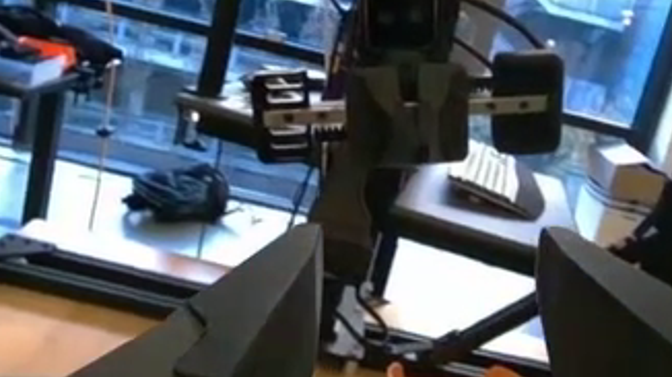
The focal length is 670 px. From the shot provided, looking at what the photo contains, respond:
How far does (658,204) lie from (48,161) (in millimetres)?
2059

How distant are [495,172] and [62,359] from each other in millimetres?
981

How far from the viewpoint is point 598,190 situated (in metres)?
3.441

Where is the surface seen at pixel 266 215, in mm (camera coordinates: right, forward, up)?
(-354, 3518, -135)

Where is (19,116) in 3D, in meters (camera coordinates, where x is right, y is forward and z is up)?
(-1.638, 3.517, 0.379)

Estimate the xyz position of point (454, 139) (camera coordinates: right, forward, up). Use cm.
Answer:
(7.3, 40.7, 3.1)

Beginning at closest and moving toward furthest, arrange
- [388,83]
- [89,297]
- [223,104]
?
[388,83], [89,297], [223,104]

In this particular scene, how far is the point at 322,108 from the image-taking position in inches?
17.02

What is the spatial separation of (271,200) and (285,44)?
81.9cm

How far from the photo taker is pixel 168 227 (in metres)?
3.115

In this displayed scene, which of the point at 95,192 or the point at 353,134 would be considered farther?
the point at 95,192

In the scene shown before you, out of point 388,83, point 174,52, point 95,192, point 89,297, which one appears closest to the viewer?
point 388,83

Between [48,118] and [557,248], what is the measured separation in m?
2.377

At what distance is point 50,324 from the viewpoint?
2.352 ft

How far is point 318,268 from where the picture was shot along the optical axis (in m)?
0.095

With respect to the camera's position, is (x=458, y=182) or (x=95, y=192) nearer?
(x=458, y=182)

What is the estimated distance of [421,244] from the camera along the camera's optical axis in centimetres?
118.9

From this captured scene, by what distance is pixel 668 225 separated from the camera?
710 millimetres

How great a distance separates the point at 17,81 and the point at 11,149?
1.756 m

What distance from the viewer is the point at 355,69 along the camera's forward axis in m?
0.405

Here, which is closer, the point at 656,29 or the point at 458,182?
the point at 458,182

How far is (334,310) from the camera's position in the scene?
0.762 metres

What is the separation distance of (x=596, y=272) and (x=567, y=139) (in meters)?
3.743
